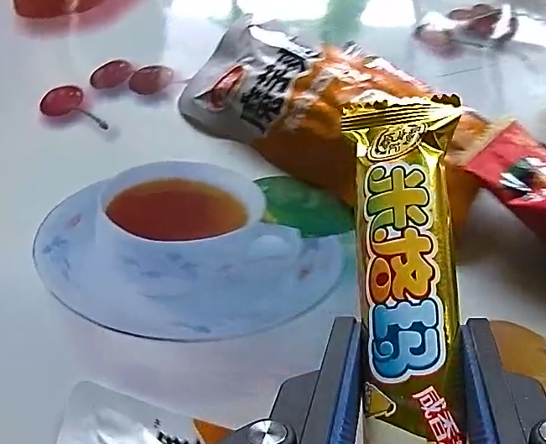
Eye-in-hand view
depth diff the point at (85, 91) - the point at (402, 408) (m): 0.111
the point at (75, 47) vs the point at (476, 306) nearer camera: point at (476, 306)
viewer distance to the point at (339, 61) (m): 0.190
